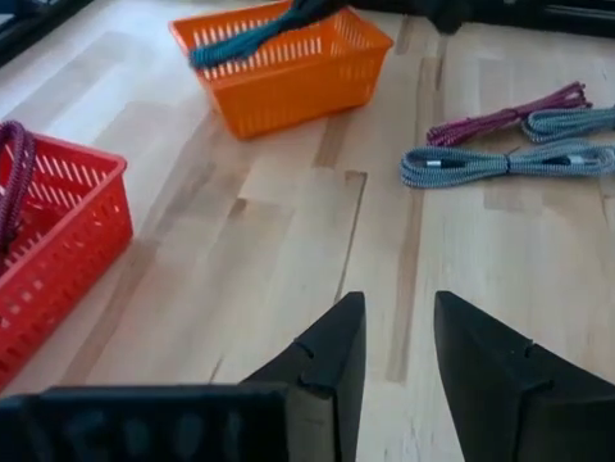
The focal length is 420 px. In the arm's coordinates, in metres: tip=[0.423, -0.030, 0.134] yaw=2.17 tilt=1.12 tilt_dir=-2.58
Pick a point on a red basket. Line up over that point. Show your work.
Red basket: pixel (76, 225)
Going straight down, the gripper lands at: (367, 452)
Offset right in the picture ≈ -0.153 m
Offset up in the picture ≈ 0.089 m
Picture right, in the arm's axes = (cos(yaw), sin(yaw)) = (cos(2.17), sin(2.17)) = (-0.564, 0.826)
Picture up, in the arm's axes = (-sin(yaw), cos(yaw)) = (-0.826, -0.564)
Move = offset right × picture right + offset up × picture up = -0.153 × (-0.564, 0.826) + 0.089 × (-0.826, -0.564) = (0.013, -0.177) m
Goal = tip + move = (0.423, -0.030) + (0.013, -0.177) = (0.436, -0.207) m
Length of the move = √(0.013² + (-0.177)²) = 0.177 m
Lined up before the move (within 0.02 m)? 0.177 ≥ 0.02, so no
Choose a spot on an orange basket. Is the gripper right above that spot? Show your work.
Orange basket: pixel (306, 77)
Going straight down, the gripper lands at: (367, 452)
Offset right in the picture ≈ -0.050 m
Offset up in the picture ≈ 0.250 m
Picture right, in the arm's axes = (cos(yaw), sin(yaw)) = (cos(2.17), sin(2.17)) = (-0.564, 0.826)
Picture up, in the arm's axes = (-sin(yaw), cos(yaw)) = (-0.826, -0.564)
Move = offset right × picture right + offset up × picture up = -0.050 × (-0.564, 0.826) + 0.250 × (-0.826, -0.564) = (-0.178, -0.182) m
Goal = tip + move = (0.423, -0.030) + (-0.178, -0.182) = (0.245, -0.212) m
Length of the move = √((-0.178)² + (-0.182)²) = 0.255 m
Lined up (within 0.02 m)? 0.255 ≥ 0.02, so no
